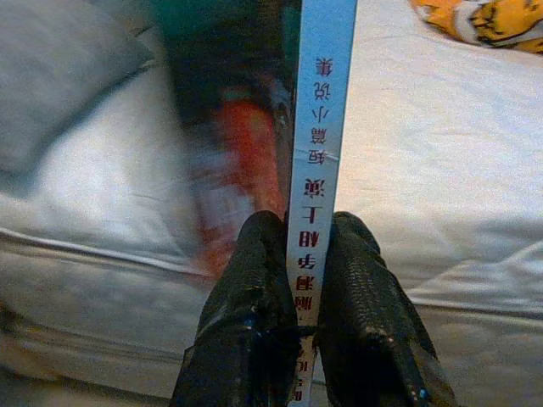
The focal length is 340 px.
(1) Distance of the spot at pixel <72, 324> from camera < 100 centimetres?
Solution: yes
